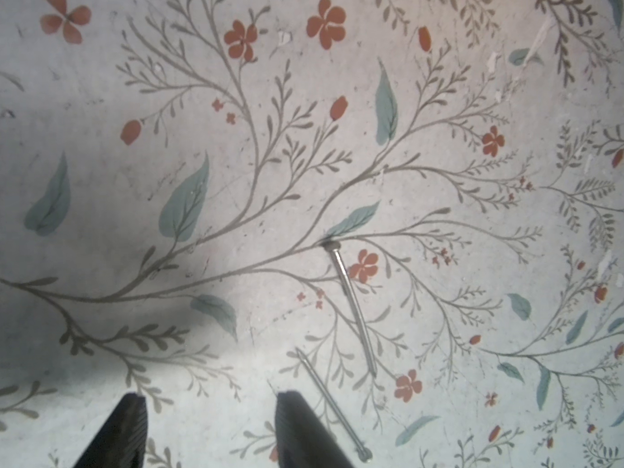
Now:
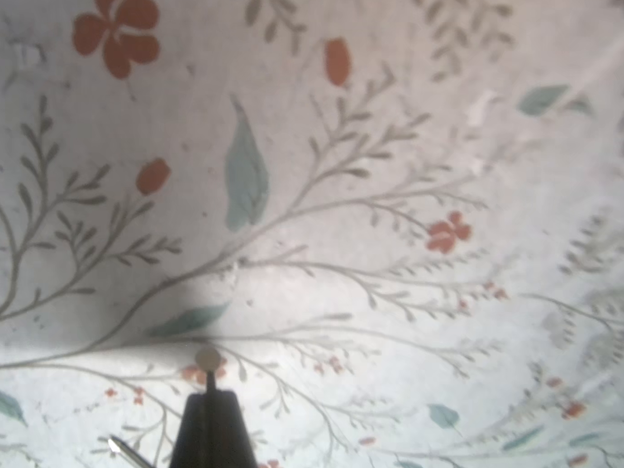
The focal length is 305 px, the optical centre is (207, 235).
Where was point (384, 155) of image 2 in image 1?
[452, 91]
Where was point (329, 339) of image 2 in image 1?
[439, 232]
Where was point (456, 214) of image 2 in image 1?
[494, 128]
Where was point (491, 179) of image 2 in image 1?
[506, 104]
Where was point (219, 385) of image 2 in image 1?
[373, 283]
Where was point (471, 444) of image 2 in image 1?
[545, 337]
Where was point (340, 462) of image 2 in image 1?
[460, 368]
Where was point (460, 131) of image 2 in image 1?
[486, 75]
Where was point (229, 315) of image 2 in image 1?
[378, 213]
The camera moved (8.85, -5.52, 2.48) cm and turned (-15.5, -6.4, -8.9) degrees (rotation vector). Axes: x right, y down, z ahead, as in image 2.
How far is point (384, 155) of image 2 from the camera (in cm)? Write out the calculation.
Match in image 1: (452, 91)
Lens distortion: small, but non-square pixels can throw off triangulation
Depth by eye ≈ 8.0 cm
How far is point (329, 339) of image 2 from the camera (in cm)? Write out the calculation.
Match in image 1: (439, 232)
Lens distortion: small, but non-square pixels can throw off triangulation
Depth by eye ≈ 10.8 cm
